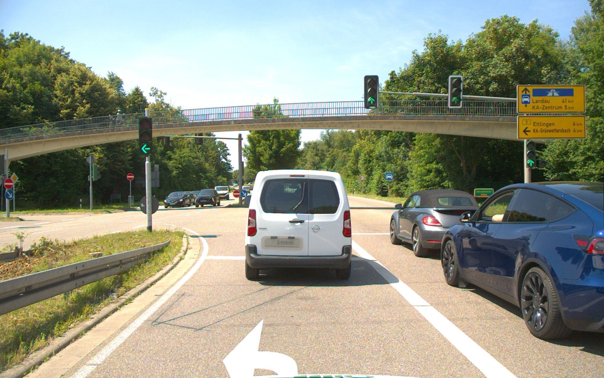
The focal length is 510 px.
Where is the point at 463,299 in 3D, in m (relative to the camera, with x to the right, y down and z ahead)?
(2.19, 1.51, 7.11)

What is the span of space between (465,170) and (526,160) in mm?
11150

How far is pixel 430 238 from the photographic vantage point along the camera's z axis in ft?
36.5

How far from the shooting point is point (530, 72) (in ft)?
125

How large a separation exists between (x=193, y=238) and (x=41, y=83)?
2012 inches

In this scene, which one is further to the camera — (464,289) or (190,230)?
(190,230)

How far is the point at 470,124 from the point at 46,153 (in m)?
35.3

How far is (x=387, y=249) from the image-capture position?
42.6ft

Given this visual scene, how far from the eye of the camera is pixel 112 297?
271 inches

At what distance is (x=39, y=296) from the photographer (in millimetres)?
5381

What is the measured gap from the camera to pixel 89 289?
22.4 ft

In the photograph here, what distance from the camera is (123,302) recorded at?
653 cm

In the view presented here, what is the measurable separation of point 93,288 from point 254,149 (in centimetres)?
4195

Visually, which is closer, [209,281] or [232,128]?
[209,281]

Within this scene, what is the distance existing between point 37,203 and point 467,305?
50511 mm

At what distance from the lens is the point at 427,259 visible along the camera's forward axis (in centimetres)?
1109

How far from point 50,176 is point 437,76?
38.5 metres

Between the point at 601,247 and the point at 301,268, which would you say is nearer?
the point at 601,247

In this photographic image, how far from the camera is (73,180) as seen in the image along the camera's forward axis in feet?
173

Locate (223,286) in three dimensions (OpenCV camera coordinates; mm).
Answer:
(-1294, 1487, 7875)

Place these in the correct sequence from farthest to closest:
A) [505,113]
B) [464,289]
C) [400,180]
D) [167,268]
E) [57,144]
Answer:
[400,180], [57,144], [505,113], [167,268], [464,289]

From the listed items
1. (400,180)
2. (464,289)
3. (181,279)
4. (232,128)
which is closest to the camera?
(464,289)

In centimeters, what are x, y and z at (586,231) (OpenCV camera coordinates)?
(274, 42, 497)
